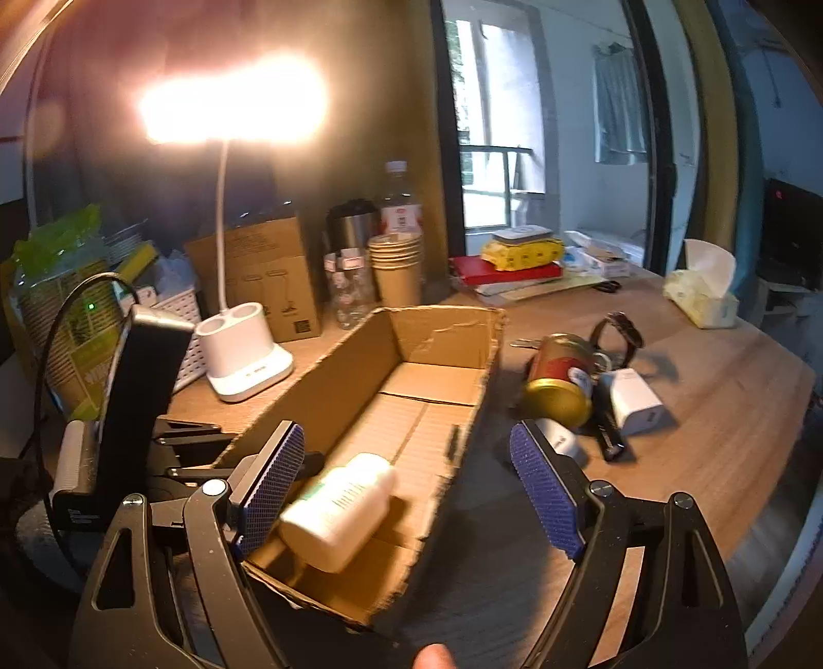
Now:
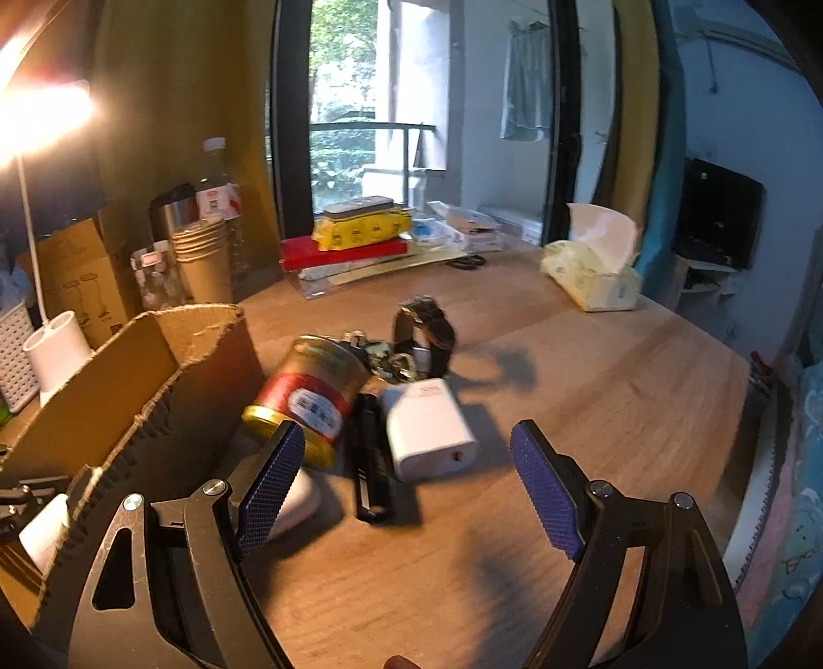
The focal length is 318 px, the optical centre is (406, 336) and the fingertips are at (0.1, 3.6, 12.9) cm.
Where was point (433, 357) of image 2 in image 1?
[627, 353]
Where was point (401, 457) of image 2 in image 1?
[627, 414]
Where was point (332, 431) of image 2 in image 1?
[589, 396]
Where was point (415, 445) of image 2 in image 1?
[634, 406]
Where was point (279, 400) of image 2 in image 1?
[561, 374]
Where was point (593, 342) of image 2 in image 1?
[709, 351]
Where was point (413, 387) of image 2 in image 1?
[618, 373]
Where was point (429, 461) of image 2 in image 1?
[639, 418]
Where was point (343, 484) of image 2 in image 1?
[584, 439]
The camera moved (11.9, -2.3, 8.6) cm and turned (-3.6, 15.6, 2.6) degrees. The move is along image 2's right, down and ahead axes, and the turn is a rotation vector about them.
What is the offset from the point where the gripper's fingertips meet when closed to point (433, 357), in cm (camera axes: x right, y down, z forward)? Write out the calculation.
Match in image 1: (627, 353)
Lens distortion: too large to triangulate
Estimated depth ≈ 21.3 cm
Right of the camera = (x − centre x) × depth / focal length = (433 − 406) × 21.3 / 318 = 1.8 cm
Down from the camera = (y − centre y) × depth / focal length = (357 − 336) × 21.3 / 318 = 1.4 cm
Offset = (right, down, depth) − fingertips = (1.8, 1.4, 21.3) − (0.1, 3.6, 12.9) = (1.7, -2.2, 8.4) cm
Would the fingertips close on that exact spot? no
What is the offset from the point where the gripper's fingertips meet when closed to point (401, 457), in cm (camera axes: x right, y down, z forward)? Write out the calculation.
Match in image 1: (627, 414)
Lens distortion: too large to triangulate
Estimated depth ≈ 15.8 cm
Right of the camera ≈ -0.2 cm
Down from the camera ≈ 6.4 cm
Offset = (right, down, depth) − fingertips = (-0.2, 6.4, 15.8) − (0.1, 3.6, 12.9) = (-0.3, 2.8, 2.9) cm
Would the fingertips close on that exact spot? no
